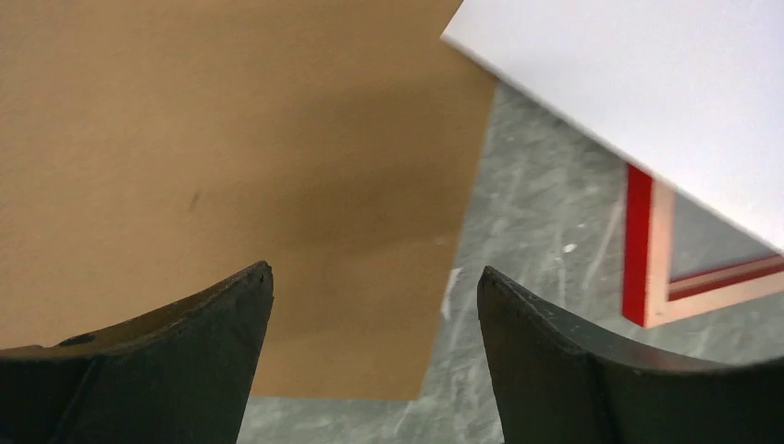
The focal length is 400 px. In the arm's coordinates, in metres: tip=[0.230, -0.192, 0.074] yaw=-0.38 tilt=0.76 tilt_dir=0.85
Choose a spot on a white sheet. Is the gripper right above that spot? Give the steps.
White sheet: pixel (657, 71)
Going straight down, the gripper lands at: (344, 238)
Error right in the image: about 0.138 m
Error up in the image: about 0.082 m
Image right, in the arm's axes = (cos(yaw), sin(yaw)) = (cos(-0.38), sin(-0.38)) = (0.929, -0.371)
Image up, in the arm's axes = (-sin(yaw), cos(yaw)) = (0.371, 0.929)
Move = error right * image right + error up * image up = 0.138 * (0.929, -0.371) + 0.082 * (0.371, 0.929) = (0.159, 0.025) m
Goal = tip + move = (0.230, -0.192) + (0.159, 0.025) = (0.389, -0.167) m
Length of the move = sqrt(0.159^2 + 0.025^2) = 0.161 m
Lined up (within 0.02 m)? 0.161 >= 0.02, so no
